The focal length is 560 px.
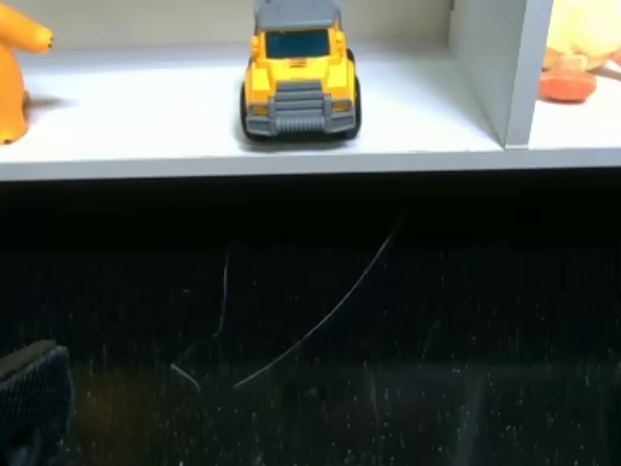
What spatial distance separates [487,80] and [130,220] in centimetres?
26.8

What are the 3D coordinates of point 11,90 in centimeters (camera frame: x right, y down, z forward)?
(-17.0, -8.1, 31.3)

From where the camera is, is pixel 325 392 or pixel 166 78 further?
pixel 166 78

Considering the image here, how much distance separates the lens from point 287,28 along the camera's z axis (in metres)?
0.27

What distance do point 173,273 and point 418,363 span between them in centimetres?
16.7

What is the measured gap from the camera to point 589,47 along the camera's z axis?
33.3 centimetres

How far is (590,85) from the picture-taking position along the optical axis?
321 millimetres

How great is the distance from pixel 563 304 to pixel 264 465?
0.19 m

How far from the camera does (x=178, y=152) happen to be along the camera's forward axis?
0.30m

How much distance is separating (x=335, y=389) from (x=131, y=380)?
4.21 inches

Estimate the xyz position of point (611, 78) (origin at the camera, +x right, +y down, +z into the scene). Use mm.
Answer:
(188, -96, 344)

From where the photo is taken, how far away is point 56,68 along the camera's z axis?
1.383 ft

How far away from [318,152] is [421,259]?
4.50 inches

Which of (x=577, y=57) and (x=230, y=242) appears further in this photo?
(x=230, y=242)

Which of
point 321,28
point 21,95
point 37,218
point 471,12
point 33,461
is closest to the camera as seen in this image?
point 33,461

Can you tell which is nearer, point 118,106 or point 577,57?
point 577,57

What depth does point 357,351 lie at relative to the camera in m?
0.30

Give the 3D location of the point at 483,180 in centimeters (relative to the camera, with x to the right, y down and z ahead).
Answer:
(13.6, -4.2, 43.9)

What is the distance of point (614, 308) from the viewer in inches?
12.65

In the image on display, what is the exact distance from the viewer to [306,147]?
30.0 centimetres

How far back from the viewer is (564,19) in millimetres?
329

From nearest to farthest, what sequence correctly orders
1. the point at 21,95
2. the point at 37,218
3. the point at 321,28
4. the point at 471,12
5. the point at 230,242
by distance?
the point at 321,28, the point at 21,95, the point at 471,12, the point at 230,242, the point at 37,218

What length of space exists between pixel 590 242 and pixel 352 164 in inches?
7.18
